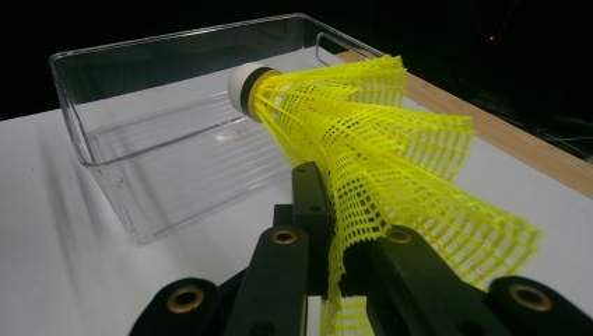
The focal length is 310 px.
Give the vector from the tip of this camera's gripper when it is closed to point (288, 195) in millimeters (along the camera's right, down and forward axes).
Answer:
(-15, 16, 144)

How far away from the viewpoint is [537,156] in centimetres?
33.3

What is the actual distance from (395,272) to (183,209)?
0.679 ft

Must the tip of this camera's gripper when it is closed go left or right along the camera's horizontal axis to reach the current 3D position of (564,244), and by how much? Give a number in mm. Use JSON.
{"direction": "right", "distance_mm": 201}

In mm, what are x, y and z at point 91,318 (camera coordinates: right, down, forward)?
(-120, 88, 177)

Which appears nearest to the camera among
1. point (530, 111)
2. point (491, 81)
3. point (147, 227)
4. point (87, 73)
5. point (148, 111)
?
point (147, 227)

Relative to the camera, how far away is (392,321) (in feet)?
0.214

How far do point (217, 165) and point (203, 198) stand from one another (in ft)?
0.124

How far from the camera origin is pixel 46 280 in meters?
0.191

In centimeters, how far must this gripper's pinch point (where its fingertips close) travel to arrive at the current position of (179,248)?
14.5

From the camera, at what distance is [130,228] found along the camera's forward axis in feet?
0.712

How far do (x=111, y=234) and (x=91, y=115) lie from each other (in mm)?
162

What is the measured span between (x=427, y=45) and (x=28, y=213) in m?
1.625

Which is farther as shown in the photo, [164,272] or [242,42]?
[242,42]

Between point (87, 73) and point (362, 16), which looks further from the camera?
point (362, 16)

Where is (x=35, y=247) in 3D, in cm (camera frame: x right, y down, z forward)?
(-17.8, 5.4, 20.6)

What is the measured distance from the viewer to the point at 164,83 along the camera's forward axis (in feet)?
1.065

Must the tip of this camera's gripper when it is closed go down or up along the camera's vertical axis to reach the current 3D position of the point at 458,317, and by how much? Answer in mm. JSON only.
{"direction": "down", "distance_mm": 17}

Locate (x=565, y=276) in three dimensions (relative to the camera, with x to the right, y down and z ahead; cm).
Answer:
(19.3, 7.8, 21.6)

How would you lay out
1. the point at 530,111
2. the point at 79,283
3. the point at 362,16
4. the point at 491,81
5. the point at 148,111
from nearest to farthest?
1. the point at 79,283
2. the point at 148,111
3. the point at 362,16
4. the point at 530,111
5. the point at 491,81

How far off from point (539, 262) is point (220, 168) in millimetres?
261

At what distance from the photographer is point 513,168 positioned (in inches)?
11.74

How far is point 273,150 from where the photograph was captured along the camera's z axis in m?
0.293

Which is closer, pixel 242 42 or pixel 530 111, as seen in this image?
pixel 242 42

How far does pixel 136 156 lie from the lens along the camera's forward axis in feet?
0.544

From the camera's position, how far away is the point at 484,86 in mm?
1663

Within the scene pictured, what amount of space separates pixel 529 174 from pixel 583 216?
5.3cm
